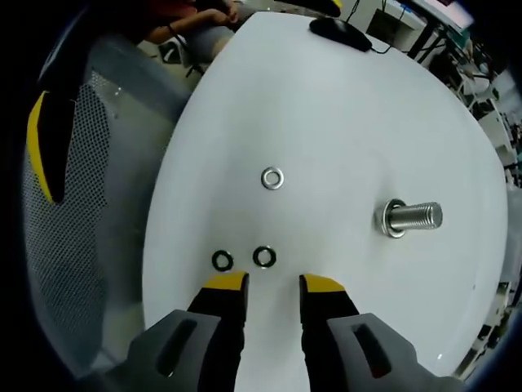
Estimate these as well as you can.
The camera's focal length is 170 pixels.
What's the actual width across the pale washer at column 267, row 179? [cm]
For the pale washer at column 267, row 179, the width is 1.9 cm.

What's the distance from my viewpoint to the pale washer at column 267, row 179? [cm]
The pale washer at column 267, row 179 appears at a camera distance of 14.7 cm.

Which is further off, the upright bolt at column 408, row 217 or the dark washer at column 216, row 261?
Of the upright bolt at column 408, row 217 and the dark washer at column 216, row 261, the camera is farther from the dark washer.

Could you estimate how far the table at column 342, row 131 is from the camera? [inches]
The table at column 342, row 131 sits 6.0 in from the camera.

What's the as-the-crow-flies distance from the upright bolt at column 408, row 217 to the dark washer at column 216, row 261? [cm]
The actual distance between the upright bolt at column 408, row 217 and the dark washer at column 216, row 261 is close to 16.1 cm.

